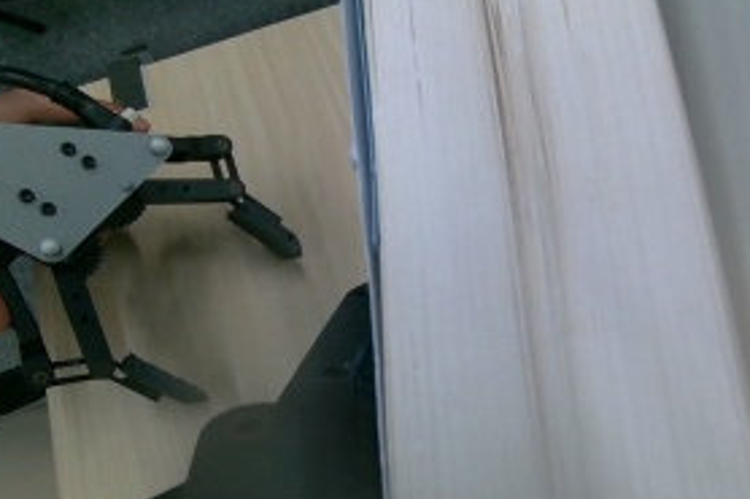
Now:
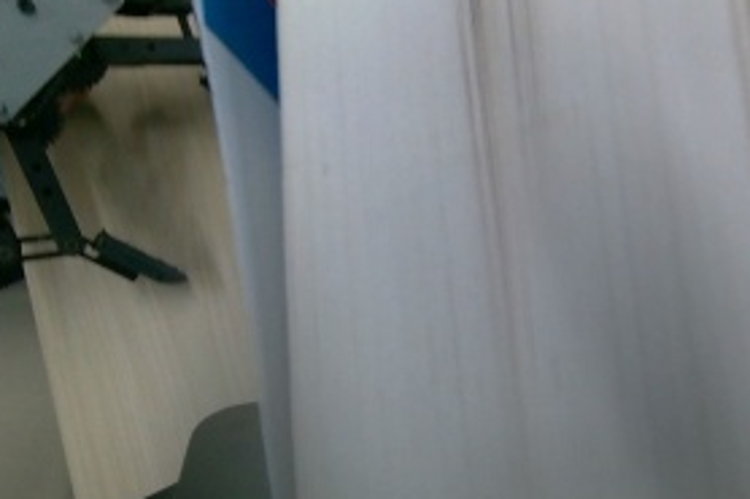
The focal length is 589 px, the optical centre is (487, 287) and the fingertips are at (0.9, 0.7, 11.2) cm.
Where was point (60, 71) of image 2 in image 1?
[110, 215]
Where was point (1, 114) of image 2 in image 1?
[57, 255]
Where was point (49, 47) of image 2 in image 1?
[104, 195]
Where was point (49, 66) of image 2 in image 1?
[102, 211]
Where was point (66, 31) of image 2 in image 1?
[119, 181]
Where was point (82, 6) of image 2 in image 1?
[135, 160]
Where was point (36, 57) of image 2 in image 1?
[92, 205]
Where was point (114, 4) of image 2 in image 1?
[162, 156]
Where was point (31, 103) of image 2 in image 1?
[82, 244]
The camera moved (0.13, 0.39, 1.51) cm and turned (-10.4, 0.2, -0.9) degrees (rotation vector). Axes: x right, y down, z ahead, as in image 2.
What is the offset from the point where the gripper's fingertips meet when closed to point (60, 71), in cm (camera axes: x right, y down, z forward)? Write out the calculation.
Match in image 1: (110, 215)
Lens distortion: small
Corrected for the turn = (110, 215) rotated by (10.4, -0.2, 0.9) degrees = (94, 96)
Parallax in x = 94 - 60 = 34 px
Pixels from centre = 94 - 487 = -393 px
Depth = (focal length * move right - pixels from centre * move ahead) / parallax = (589 * 0.13 - (-393) * 1.51) / 34 = (76.57 - (-593.43)) / 34 = 670 / 34 = 19.7 cm
Right of the camera ≈ -14.5 cm
Down from the camera ≈ -7.3 cm
From the fingertips = (right, down, depth) - fingertips = (-14.5, -7.3, 19.7) - (0.9, 0.7, 11.2) = (-15.4, -8.0, 8.5) cm
Would the fingertips close on that exact spot? no
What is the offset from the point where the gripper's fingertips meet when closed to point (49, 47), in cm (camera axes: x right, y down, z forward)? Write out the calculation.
Match in image 1: (104, 195)
Lens distortion: small
Corrected for the turn = (104, 195) rotated by (10.4, -0.2, 0.9) degrees = (85, 74)
Parallax in x = 85 - 49 = 36 px
Pixels from centre = 85 - 487 = -402 px
Depth = (focal length * move right - pixels from centre * move ahead) / parallax = (589 * 0.13 - (-402) * 1.51) / 36 = (76.57 - (-607.02)) / 36 = 683.59 / 36 = 19.0 cm
Right of the camera ≈ -14.3 cm
Down from the camera ≈ -7.9 cm
From the fingertips = (right, down, depth) - fingertips = (-14.3, -7.9, 19.0) - (0.9, 0.7, 11.2) = (-15.2, -8.6, 7.8) cm
Would the fingertips close on that exact spot? no
